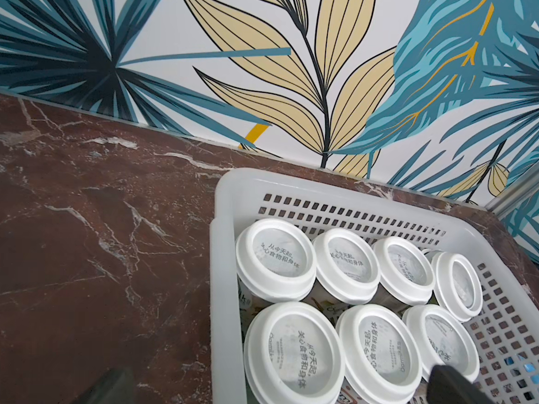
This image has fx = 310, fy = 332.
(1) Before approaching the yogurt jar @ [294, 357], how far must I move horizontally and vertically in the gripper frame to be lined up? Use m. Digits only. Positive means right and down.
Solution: [0.010, 0.095]
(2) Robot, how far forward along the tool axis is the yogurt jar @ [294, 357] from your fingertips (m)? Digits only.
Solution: 0.082
